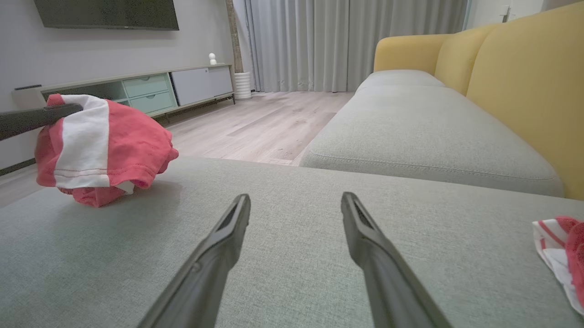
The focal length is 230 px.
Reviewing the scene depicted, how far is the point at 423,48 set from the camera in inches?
84.26

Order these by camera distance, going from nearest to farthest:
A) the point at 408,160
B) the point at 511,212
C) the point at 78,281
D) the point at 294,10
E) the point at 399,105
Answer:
the point at 78,281
the point at 511,212
the point at 408,160
the point at 399,105
the point at 294,10

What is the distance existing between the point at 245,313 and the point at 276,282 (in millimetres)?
33

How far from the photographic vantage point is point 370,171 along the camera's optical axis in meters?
0.509

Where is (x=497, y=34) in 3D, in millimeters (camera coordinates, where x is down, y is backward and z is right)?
(-652, -937, 909)

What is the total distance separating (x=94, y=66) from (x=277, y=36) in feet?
8.349

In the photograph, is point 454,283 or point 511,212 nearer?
point 454,283

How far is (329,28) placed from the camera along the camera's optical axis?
10.298ft

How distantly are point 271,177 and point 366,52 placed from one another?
346.8 cm

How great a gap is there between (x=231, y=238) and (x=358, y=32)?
3736 millimetres

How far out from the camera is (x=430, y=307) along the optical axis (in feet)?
0.176

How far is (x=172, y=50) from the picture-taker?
243.7 cm

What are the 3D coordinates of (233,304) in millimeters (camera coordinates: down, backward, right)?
(97, -175, -46)

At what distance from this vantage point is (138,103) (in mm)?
1891

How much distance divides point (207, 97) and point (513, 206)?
280.4cm

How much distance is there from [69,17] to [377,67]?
2740 millimetres

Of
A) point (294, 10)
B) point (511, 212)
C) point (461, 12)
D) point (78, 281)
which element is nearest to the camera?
point (78, 281)

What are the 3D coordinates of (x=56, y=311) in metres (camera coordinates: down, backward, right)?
(0.113, -0.181, -0.204)

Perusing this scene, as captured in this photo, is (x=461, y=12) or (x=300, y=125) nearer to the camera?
(x=300, y=125)

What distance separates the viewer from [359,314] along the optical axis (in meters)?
0.161

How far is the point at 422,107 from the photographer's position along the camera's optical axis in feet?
2.514

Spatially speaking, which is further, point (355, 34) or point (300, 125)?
point (355, 34)

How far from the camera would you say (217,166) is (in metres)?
0.434
